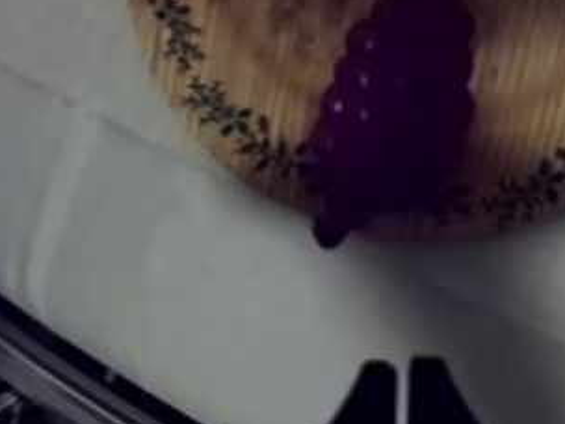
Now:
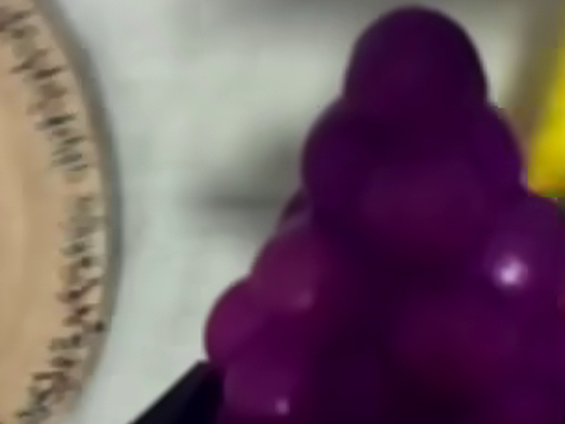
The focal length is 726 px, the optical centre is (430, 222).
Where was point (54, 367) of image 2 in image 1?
out of view
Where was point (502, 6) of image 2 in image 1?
out of view
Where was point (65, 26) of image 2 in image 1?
out of view
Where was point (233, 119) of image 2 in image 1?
out of view
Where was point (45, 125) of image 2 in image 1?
out of view
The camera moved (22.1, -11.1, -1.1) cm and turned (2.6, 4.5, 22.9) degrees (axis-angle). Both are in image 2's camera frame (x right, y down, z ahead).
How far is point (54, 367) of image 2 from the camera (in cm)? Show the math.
In image 1: out of view, so can't triangulate
Estimated depth: about 32.7 cm
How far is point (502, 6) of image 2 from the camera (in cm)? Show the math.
In image 1: out of view, so can't triangulate
Estimated depth: about 31.3 cm
